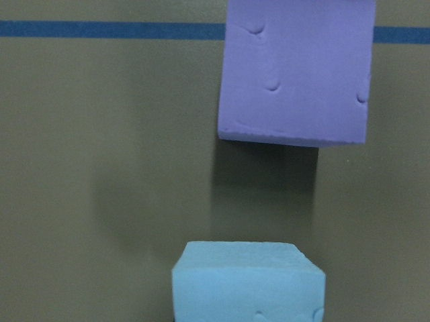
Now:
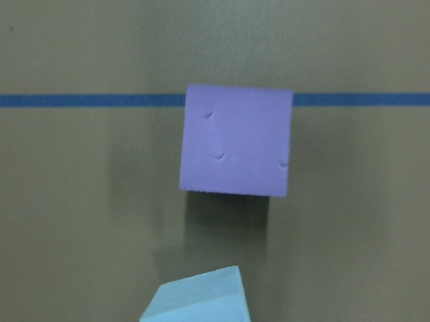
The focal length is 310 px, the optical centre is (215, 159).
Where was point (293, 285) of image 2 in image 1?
[343, 262]
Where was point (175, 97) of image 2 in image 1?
[200, 28]
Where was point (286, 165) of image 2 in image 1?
[365, 101]
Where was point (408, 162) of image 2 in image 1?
out of view
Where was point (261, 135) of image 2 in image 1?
[332, 59]
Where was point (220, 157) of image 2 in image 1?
[275, 88]
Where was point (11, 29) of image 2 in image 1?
out of view
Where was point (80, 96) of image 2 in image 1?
[81, 25]
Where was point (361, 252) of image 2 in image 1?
[427, 224]
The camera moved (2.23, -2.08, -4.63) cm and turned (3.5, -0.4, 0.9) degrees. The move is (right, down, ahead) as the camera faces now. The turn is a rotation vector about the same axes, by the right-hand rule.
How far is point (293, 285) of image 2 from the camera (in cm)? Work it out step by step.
Same point in image 1: (343, 262)
Lens distortion: small
With the camera's turn undone = (343, 262) rotated by (-3.5, 0.4, -0.9) degrees = (350, 282)
Parallax in x = 350 - 293 = 57 px
Pixels from centre = 350 - 215 = 135 px
Depth = (focal length * move right - pixels from centre * move ahead) / parallax = (310 * 2.23 - 135 * (-4.63)) / 57 = (691.3 - (-625.05)) / 57 = 1316.35 / 57 = 23.1 cm
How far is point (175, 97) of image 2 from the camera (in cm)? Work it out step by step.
Same point in image 1: (200, 28)
Lens distortion: small
With the camera's turn undone = (200, 28) rotated by (-3.5, 0.4, -0.9) degrees = (201, 50)
Parallax in y = 50 - 97 = -47 px
Pixels from centre = 50 - 159 = -109 px
Depth = (focal length * move down - pixels from centre * move ahead) / parallax = (310 * (-2.08) - (-109) * (-4.63)) / (-47) = (-644.8 - 504.67) / (-47) = -1149.47 / (-47) = 24.5 cm
